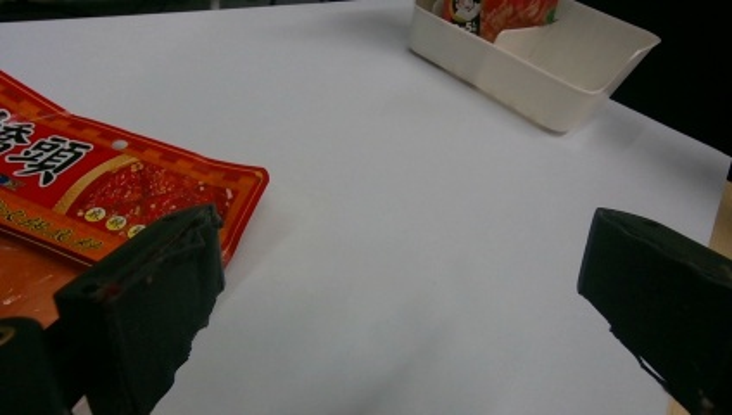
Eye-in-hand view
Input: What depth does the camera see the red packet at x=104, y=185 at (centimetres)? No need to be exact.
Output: Maybe 19 cm.
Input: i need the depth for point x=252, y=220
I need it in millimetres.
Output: Somewhere near 210 mm.
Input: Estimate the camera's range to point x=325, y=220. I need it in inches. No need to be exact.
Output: Approximately 9 in.
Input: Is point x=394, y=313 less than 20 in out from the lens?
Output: Yes
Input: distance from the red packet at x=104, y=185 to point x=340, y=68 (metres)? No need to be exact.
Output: 0.25 m or so.
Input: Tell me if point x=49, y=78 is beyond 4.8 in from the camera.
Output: Yes
